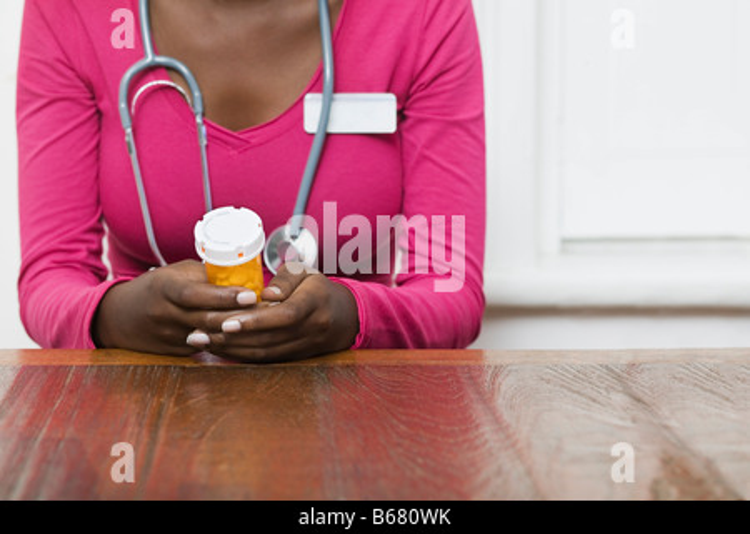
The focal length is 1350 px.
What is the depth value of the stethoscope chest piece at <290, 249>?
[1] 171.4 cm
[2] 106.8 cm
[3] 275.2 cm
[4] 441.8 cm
2
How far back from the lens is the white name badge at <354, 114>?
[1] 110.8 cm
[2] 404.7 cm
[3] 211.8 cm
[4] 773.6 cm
1
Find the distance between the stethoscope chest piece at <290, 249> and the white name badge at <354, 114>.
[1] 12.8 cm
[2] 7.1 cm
1
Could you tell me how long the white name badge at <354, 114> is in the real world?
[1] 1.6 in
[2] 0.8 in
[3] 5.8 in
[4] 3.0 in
4
